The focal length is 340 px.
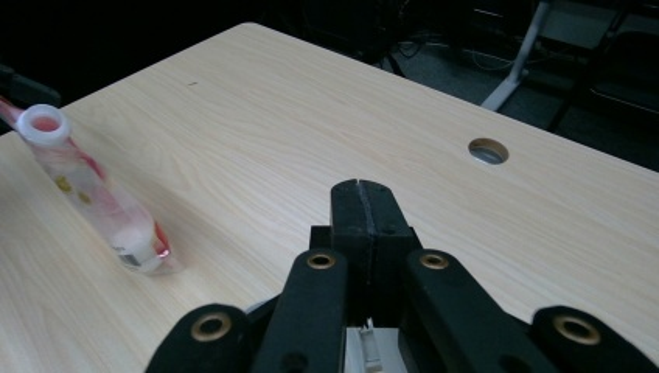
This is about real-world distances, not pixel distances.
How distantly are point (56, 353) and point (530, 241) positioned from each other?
0.447 meters

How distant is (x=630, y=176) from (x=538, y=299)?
223mm

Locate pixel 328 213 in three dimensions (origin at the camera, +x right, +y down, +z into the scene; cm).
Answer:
(0.0, 3.0, 37.1)

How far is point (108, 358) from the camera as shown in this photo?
27.9cm

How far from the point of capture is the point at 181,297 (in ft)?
1.024

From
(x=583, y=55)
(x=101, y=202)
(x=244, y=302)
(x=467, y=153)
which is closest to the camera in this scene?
(x=101, y=202)

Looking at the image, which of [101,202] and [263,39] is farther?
[263,39]

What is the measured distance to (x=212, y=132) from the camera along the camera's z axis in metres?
0.465

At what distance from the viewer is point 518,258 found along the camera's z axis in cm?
33.1

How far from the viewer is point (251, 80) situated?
1.795 feet

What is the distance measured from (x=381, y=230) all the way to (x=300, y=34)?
167.8 cm

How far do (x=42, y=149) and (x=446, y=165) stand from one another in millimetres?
381

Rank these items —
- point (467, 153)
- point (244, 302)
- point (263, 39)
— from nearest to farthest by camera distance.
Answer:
point (244, 302)
point (467, 153)
point (263, 39)

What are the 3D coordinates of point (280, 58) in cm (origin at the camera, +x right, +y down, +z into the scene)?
(-8.5, -22.4, 59.1)

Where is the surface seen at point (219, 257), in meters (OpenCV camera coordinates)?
(-0.109, 0.071, 0.339)

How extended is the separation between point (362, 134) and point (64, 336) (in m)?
0.378

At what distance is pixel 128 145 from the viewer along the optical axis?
0.452m

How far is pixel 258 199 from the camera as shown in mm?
386

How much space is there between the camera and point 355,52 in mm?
1689

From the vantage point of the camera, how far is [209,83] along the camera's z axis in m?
0.545

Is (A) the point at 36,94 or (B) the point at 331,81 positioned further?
(B) the point at 331,81

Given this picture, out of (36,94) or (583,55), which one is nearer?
(36,94)

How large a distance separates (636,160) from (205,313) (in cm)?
169.3
